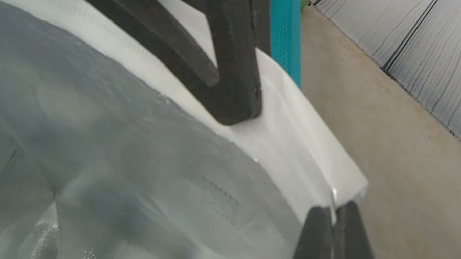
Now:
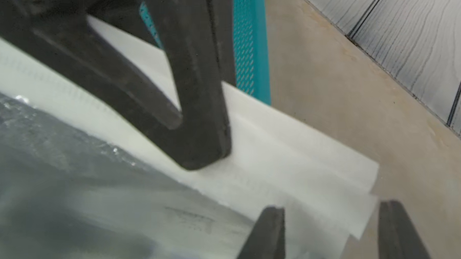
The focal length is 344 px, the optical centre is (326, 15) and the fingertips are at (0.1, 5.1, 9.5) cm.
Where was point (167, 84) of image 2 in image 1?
[208, 45]
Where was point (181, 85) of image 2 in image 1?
[218, 47]
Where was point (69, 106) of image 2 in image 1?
[132, 58]
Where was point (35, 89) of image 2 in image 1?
[108, 42]
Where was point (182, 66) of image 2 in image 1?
[220, 30]
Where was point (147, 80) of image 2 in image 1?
[192, 40]
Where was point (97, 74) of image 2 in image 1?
[151, 31]
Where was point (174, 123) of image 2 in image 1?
[212, 81]
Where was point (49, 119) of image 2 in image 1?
[119, 67]
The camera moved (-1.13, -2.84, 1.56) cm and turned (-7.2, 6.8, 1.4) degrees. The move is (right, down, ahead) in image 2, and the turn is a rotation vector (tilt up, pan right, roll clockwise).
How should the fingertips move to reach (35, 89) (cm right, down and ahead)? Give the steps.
Same point in image 1: (108, 42)
Lens distortion: small
Corrected for the turn = (108, 42) rotated by (7.2, -6.8, -1.4) degrees = (47, 5)
Parallax in y = 5 − 89 = -84 px
Pixels from centre = 5 − 15 = -10 px
Depth = (focal length × move down − pixels from centre × move ahead) ÷ parallax = (344 × (-2.84) − (-10) × 1.56) ÷ (-84) = (-976.96 − (-15.6)) ÷ (-84) = -961.36 ÷ (-84) = 11.4 cm
Right of the camera ≈ -9.7 cm
Down from the camera ≈ 2.3 cm
From the fingertips = (right, down, depth) − fingertips = (-9.7, 2.3, 11.4) − (0.1, 5.1, 9.5) = (-9.8, -2.8, 1.9) cm
Between the fingers? no
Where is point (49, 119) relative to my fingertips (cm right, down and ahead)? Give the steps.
Same point in image 1: (119, 67)
Lens distortion: small
Corrected for the turn = (119, 67) rotated by (7.2, -6.8, -1.4) degrees = (63, 32)
Parallax in y = 32 − 119 = -87 px
Pixels from centre = 32 − 15 = 17 px
Depth = (focal length × move down − pixels from centre × move ahead) ÷ parallax = (344 × (-2.84) − 17 × 1.56) ÷ (-87) = (-976.96 − 26.52) ÷ (-87) = -1003.48 ÷ (-87) = 11.5 cm
Right of the camera ≈ -9.3 cm
Down from the camera ≈ 3.2 cm
From the fingertips = (right, down, depth) − fingertips = (-9.3, 3.2, 11.5) − (0.1, 5.1, 9.5) = (-9.4, -1.9, 2.0) cm
Between the fingers? no
